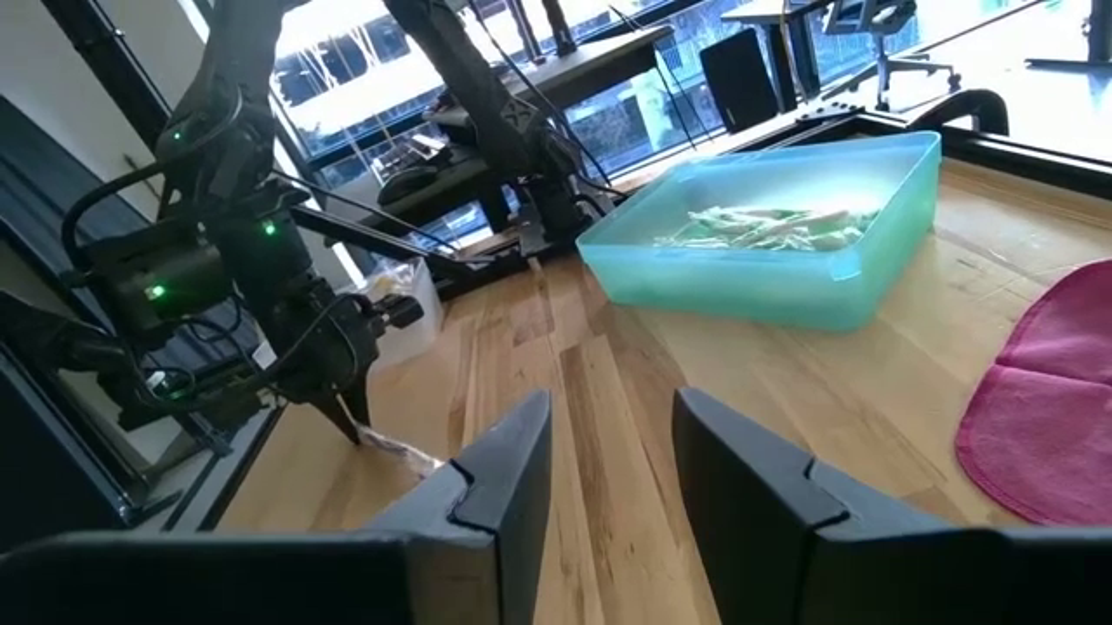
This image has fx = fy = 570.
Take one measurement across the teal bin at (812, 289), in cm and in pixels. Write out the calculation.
Actual span ≈ 27.0 cm
Edge pixels: (591, 267), (930, 225)
Apparent span = √((930 - 591)² + (267 - 225)²) = 342 px
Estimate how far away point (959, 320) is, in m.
0.348
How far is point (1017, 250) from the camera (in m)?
0.382
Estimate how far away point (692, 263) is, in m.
0.427
